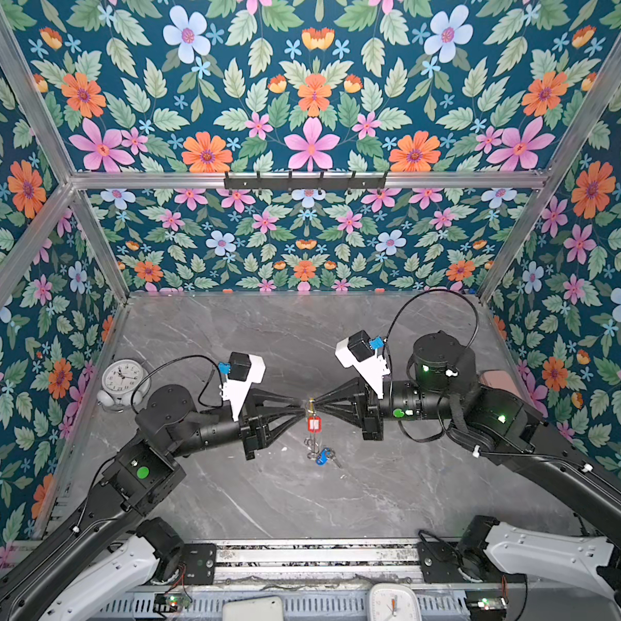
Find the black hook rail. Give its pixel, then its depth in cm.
(289, 183), 93.3 cm
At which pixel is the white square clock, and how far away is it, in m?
(387, 601), 0.692 m
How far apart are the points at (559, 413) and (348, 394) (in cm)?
73.2
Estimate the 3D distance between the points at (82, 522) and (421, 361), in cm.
45.8
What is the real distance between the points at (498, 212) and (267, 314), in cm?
71.4
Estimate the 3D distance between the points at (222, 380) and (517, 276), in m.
1.00
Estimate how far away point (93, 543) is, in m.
0.46
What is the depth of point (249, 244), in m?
1.13
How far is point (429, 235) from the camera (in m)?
1.11
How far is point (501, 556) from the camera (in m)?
0.61
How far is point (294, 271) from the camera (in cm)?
120.3
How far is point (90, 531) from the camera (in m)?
0.46
